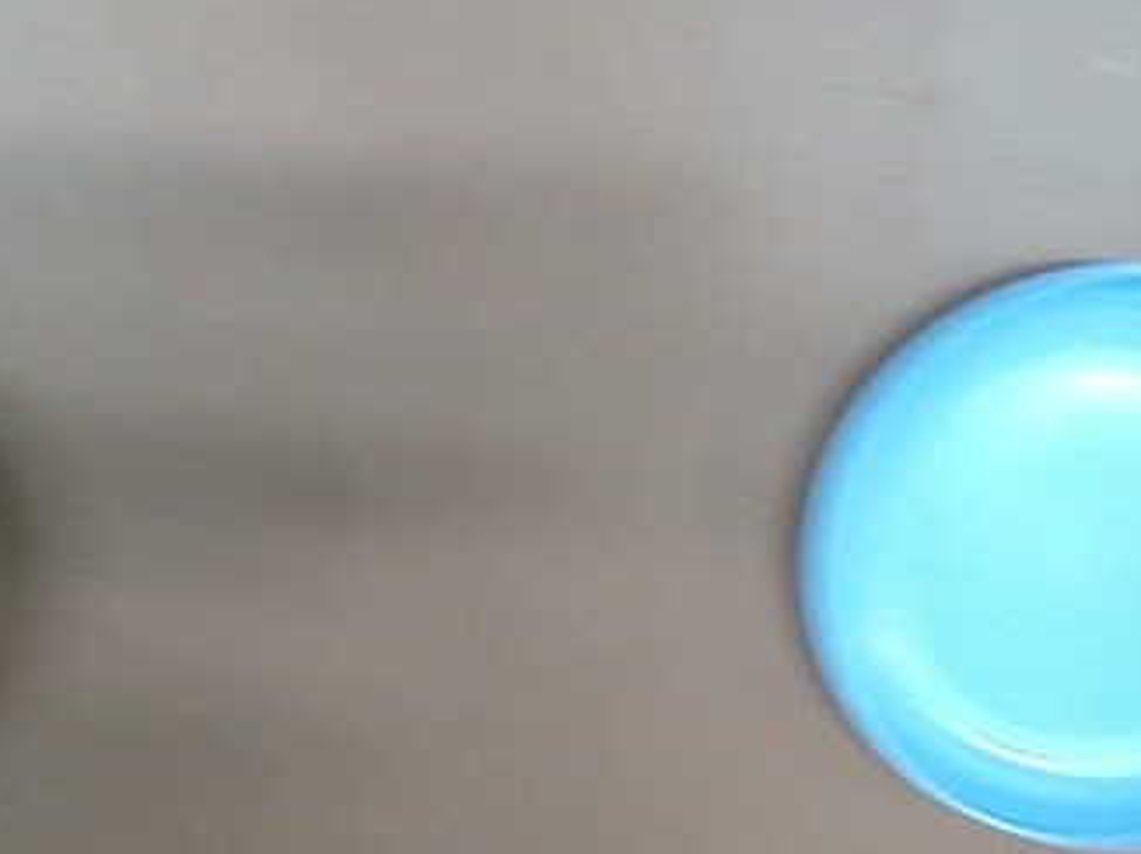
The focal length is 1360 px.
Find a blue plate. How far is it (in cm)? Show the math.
Pixel: (1132, 519)
Opposite edges: (1128, 264), (1128, 848)
Span in pixels = 848 − 264 = 584 px
True span ≈ 19.8 cm
Distance = focal length × true span / span in pixels = 1360 × 19.8 / 584 = 46.1 cm
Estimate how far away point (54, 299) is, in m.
0.474
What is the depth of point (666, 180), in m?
0.446
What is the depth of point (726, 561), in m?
0.471
